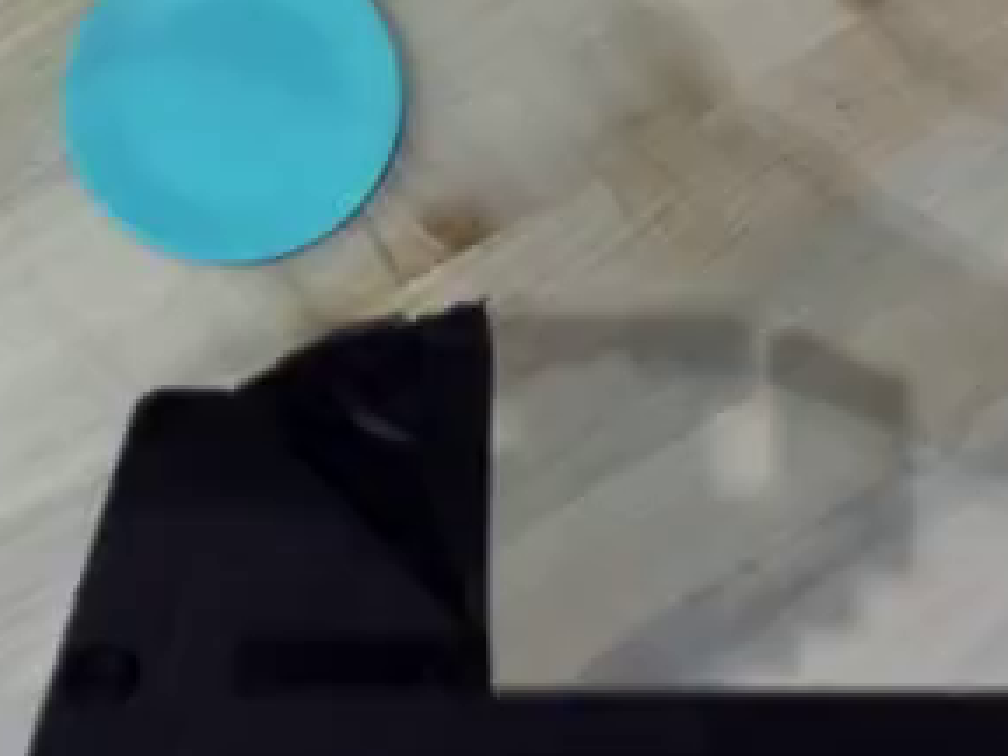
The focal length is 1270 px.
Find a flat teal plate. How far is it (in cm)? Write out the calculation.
Position in the image: (236, 99)
Opposite edges: (64, 99), (407, 99)
Size in the image = 407 − 64 = 343 px
Real size ≈ 11.7 cm
Distance = focal length × real size / size in the image = 1270 × 11.7 / 343 = 43.3 cm
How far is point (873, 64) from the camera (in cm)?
45.1
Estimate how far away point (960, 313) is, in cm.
43.9
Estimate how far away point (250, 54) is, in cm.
43.9
